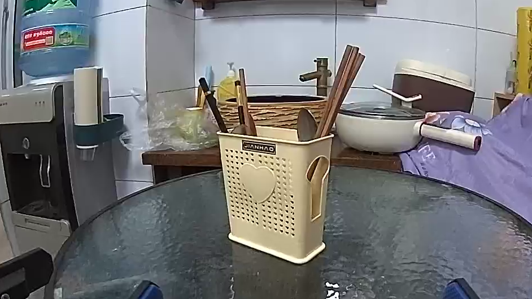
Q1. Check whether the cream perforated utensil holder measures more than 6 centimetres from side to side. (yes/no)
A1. Yes

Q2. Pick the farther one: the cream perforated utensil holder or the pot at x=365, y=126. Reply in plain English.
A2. Comparing the cream perforated utensil holder with the pot at x=365, y=126, the object at greater depth is the pot.

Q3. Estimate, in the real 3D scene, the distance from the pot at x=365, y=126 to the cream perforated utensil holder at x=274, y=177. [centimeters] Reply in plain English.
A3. The 3D distance between the pot at x=365, y=126 and the cream perforated utensil holder at x=274, y=177 comes to 60.5 centimetres.

